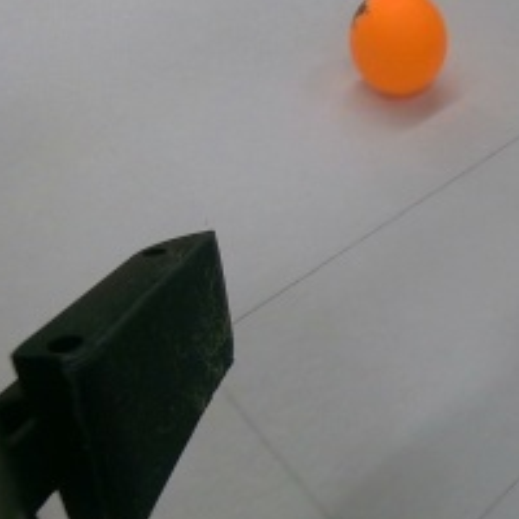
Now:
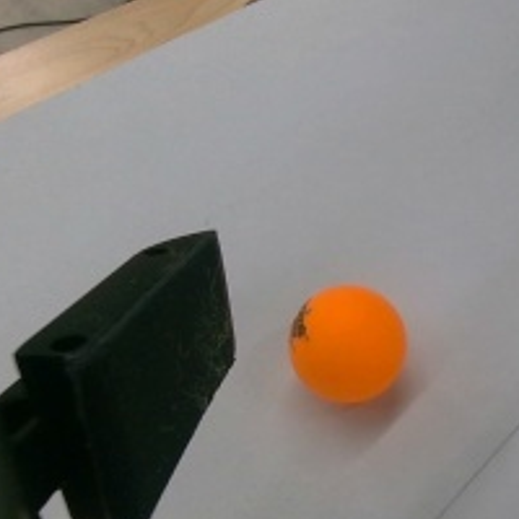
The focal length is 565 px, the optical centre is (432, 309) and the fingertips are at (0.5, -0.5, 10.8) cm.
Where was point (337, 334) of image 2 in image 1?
[393, 14]
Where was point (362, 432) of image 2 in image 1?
[402, 125]
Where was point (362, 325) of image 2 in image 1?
[412, 10]
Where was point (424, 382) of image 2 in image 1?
[458, 93]
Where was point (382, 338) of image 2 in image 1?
[428, 29]
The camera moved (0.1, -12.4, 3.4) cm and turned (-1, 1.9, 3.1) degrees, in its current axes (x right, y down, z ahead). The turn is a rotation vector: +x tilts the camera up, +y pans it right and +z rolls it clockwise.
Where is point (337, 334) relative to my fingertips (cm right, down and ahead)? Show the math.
In image 1: (393, 14)
Lens distortion: small
Without the rotation = (393, 14) rotated by (1, -1.9, -3.1) degrees = (357, 3)
Disparity in y = 3 − 334 = -331 px
Pixels from centre = 3 − 309 = -306 px
Depth = (focal length × move down − pixels from centre × move ahead) ÷ disparity = (565 × (-12.4) − (-306) × 3.4) ÷ (-331) = (-7006 − (-1040.4)) ÷ (-331) = -5965.6 ÷ (-331) = 18.0 cm
Right of the camera = (x − centre x) × depth ÷ focal length = (337 − 432) × 18.0 ÷ 565 = -3.0 cm
Down from the camera = (y − centre y) × depth ÷ focal length = (334 − 309) × 18.0 ÷ 565 = 0.8 cm
From the fingertips = (right, down, depth) − fingertips = (-3.0, 0.8, 18.0) − (0.5, -0.5, 10.8) = (-3.5, 1.3, 7.2) cm
Would closing now pinch that exact spot? no
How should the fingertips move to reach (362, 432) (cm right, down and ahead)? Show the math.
In image 1: (402, 125)
Lens distortion: small
Without the rotation = (402, 125) rotated by (1, -1.9, -3.1) degrees = (373, 116)
Disparity in y = 116 − 432 = -316 px
Pixels from centre = 116 − 309 = -193 px
Depth = (focal length × move down − pixels from centre × move ahead) ÷ disparity = (565 × (-12.4) − (-193) × 3.4) ÷ (-316) = (-7006 − (-656.2)) ÷ (-316) = -6349.8 ÷ (-316) = 20.1 cm
Right of the camera = (x − centre x) × depth ÷ focal length = (362 − 432) × 20.1 ÷ 565 = -2.5 cm
Down from the camera = (y − centre y) × depth ÷ focal length = (432 − 309) × 20.1 ÷ 565 = 4.4 cm
From the fingertips = (right, down, depth) − fingertips = (-2.5, 4.4, 20.1) − (0.5, -0.5, 10.8) = (-3.0, 4.9, 9.3) cm
Would closing now pinch that exact spot? no
